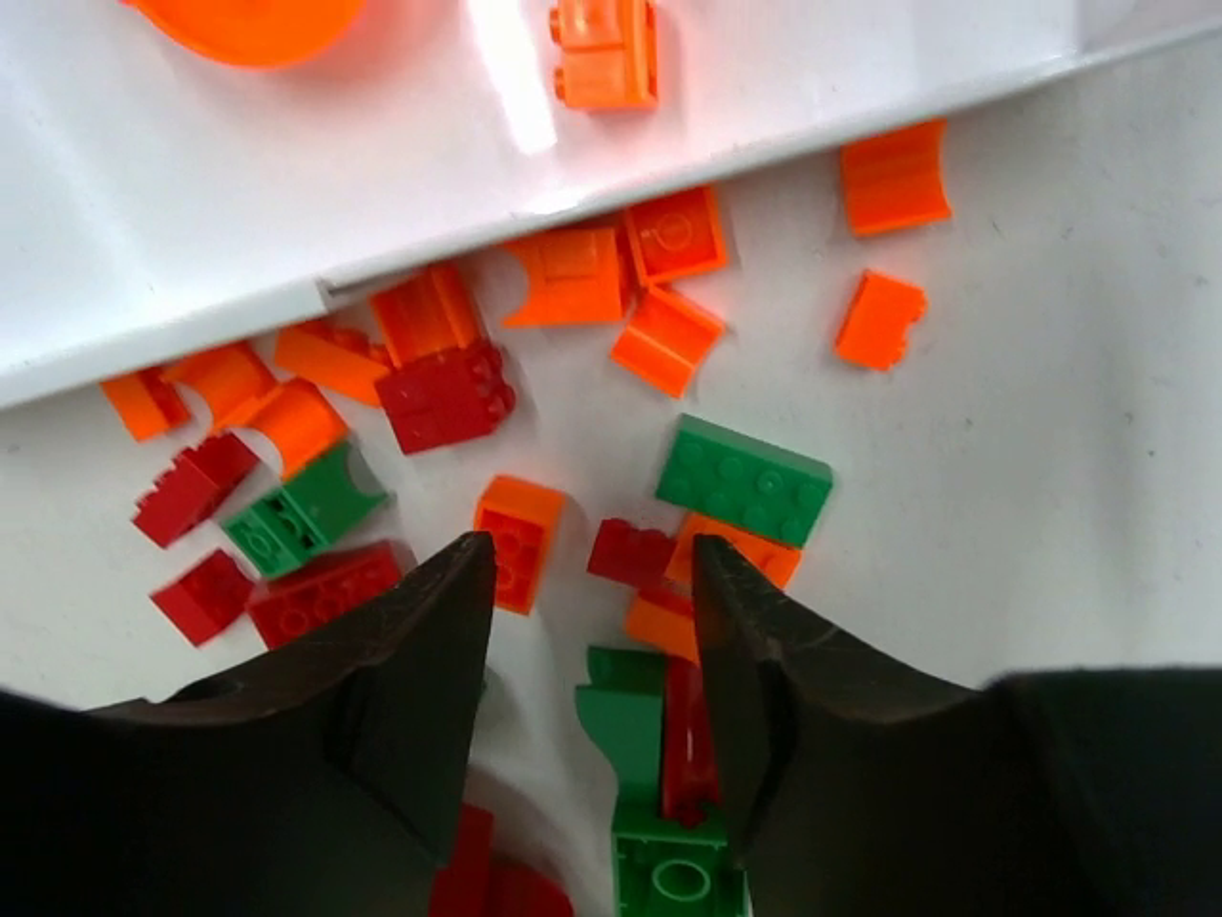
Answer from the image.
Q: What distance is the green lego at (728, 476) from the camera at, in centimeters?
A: That's 14.4 centimeters.
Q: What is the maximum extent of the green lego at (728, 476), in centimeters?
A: About 3.1 centimeters, I think.
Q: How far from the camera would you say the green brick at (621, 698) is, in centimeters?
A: The depth is 16.2 centimeters.
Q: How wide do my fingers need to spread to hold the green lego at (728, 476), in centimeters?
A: The green lego at (728, 476): about 1.7 centimeters.
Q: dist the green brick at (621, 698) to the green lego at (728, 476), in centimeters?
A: Roughly 5.5 centimeters.
